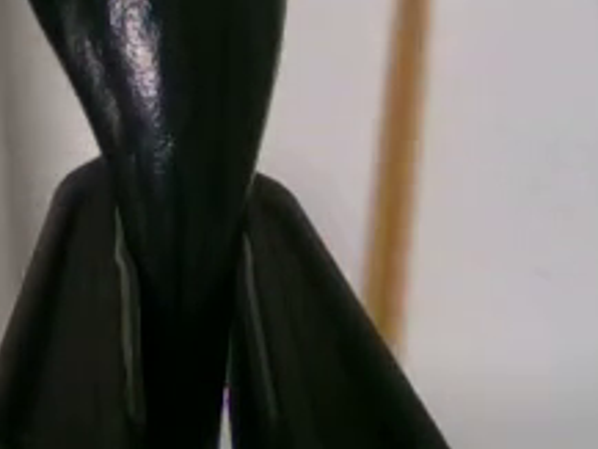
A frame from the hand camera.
Query: Please tell me the depth of the surface at (139, 130) as seen from the camera.
Result: 9.9 centimeters
Query: camera to the surface at (395, 130) distance pls
Result: 34.1 centimeters
Query: I'm checking: the thin wooden stick located at (403, 108) further than 20 centimeters from the camera?
Result: Yes
Query: Is the surface at (398, 172) less than 20 centimeters from the camera?
Result: No
Query: What's the range from the camera to the surface at (478, 61)?
Result: 35.1 centimeters
Query: If I'm looking through this camera, how far away is the surface at (376, 48)?
Result: 34.6 centimeters
Query: Could you tell me how far apart the thin wooden stick located at (403, 108) and the surface at (398, 172) really are?
Result: 2.4 centimeters
Query: The surface at (544, 243): less than 10 centimeters from camera?
Result: No
